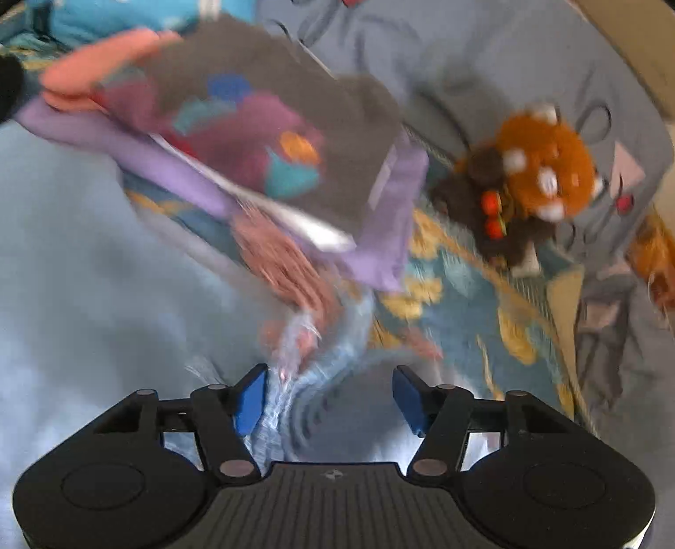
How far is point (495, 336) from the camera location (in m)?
0.316

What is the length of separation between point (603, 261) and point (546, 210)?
0.287 meters

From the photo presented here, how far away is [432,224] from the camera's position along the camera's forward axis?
1.223ft

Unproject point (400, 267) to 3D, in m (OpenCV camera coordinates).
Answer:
(0.053, -0.006, 0.275)

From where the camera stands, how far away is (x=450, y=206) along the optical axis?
0.412m

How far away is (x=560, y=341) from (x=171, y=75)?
592mm

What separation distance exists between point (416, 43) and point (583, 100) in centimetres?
30.8

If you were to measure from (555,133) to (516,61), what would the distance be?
0.638ft

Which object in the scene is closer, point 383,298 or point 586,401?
point 383,298

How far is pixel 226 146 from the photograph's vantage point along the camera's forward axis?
202 mm

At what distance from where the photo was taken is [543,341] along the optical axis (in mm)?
377

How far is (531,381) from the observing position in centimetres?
30.7

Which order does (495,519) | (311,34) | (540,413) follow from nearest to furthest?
(495,519) → (540,413) → (311,34)

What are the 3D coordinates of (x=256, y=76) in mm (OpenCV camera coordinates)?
(-67, -165, 230)

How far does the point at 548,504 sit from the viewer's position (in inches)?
1.51

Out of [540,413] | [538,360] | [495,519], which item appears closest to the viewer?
[495,519]

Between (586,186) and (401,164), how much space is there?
9.90 inches

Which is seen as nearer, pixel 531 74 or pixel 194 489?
pixel 194 489

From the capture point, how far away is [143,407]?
0.229 feet

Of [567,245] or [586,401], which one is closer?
[586,401]

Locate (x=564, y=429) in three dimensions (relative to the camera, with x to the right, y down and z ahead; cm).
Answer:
(5.8, 3.8, 6.1)

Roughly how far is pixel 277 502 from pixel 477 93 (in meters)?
0.566

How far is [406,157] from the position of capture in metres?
0.363
